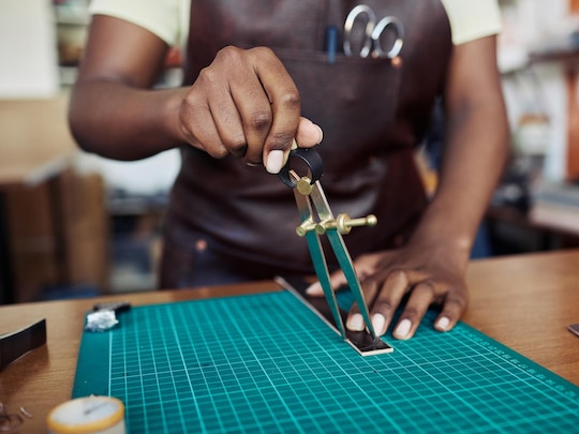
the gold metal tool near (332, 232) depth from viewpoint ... 0.753 metres.
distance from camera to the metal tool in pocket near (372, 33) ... 1.038 metres.
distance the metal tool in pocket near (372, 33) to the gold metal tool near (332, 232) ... 0.351 metres.
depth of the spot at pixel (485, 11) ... 1.102 metres.
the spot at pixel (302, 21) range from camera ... 1.012 metres.
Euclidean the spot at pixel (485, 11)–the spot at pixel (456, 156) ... 0.169 metres.
